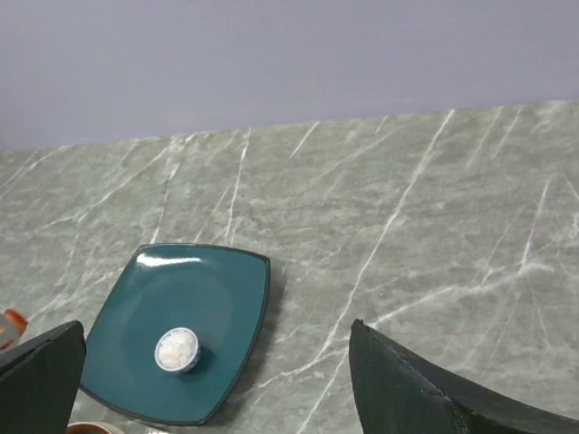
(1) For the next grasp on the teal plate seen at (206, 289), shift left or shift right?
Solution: Left.
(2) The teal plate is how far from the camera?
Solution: 468mm.
